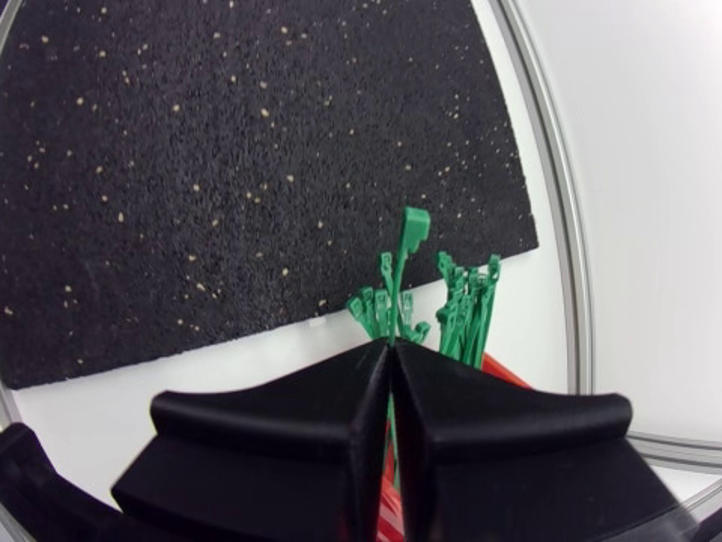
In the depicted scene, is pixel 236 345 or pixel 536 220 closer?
pixel 236 345

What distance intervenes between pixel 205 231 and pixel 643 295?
1.833ft

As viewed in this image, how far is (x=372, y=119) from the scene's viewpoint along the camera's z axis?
29.1 cm

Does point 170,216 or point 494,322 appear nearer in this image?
point 170,216

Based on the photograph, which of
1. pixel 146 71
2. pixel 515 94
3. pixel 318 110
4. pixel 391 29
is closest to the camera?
pixel 146 71

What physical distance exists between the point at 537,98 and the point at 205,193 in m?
0.480

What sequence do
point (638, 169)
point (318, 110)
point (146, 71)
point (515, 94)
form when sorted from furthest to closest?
point (515, 94)
point (638, 169)
point (318, 110)
point (146, 71)

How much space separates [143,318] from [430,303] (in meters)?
0.252

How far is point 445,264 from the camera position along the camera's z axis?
25.7 cm

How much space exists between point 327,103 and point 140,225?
18.1cm

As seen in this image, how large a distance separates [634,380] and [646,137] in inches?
15.16

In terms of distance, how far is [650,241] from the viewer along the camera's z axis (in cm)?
36.1

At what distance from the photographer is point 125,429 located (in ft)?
0.628

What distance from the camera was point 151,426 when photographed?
0.665 ft

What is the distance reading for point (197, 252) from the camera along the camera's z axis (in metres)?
0.220

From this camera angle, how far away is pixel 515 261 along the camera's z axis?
40.4cm

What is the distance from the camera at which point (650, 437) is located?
366mm

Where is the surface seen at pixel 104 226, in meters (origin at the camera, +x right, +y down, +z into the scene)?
(-0.178, -0.027, 0.185)

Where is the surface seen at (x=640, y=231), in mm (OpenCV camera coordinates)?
(403, -54, 373)

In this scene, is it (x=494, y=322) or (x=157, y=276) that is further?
(x=494, y=322)

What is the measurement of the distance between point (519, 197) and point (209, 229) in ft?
1.173

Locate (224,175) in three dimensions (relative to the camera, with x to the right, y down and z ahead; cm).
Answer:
(-10.0, -6.8, 22.9)

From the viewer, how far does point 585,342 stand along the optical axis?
45.0 centimetres
